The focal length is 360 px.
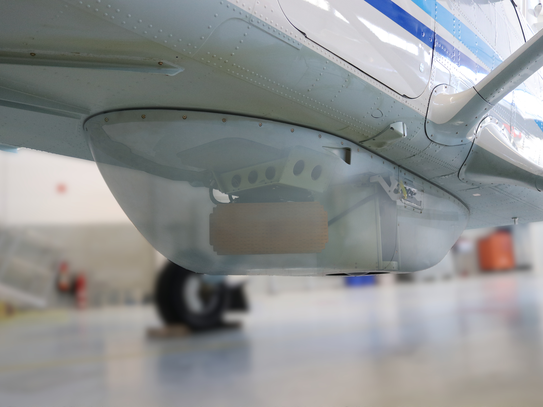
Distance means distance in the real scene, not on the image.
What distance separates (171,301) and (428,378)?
4.05 metres

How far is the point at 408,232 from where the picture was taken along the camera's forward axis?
230cm

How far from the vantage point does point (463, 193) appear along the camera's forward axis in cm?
277

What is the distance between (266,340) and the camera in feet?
17.8

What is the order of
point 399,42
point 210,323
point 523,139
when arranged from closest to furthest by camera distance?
1. point 399,42
2. point 523,139
3. point 210,323

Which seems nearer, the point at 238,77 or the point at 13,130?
the point at 238,77

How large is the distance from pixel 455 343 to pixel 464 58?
4240 mm

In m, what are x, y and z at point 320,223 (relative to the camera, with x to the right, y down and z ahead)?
(0.25, 0.10, 1.80)

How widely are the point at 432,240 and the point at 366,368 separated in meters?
2.27

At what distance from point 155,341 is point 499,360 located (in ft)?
15.7

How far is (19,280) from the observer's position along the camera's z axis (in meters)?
4.71

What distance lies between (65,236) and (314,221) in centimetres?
432

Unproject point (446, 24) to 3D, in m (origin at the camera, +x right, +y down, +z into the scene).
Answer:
(1.04, -1.06, 2.10)

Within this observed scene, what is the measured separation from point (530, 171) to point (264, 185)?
1655mm

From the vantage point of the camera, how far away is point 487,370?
12.4ft

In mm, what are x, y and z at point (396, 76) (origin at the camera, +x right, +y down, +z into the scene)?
(588, -601, 1677)

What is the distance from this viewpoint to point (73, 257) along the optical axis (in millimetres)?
4772

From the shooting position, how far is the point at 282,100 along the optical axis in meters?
1.47

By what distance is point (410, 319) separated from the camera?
21.6 ft

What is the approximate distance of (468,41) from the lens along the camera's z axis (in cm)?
231

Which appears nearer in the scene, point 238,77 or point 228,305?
point 238,77

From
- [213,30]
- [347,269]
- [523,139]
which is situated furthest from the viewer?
[523,139]

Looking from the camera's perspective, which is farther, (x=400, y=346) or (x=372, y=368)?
(x=400, y=346)
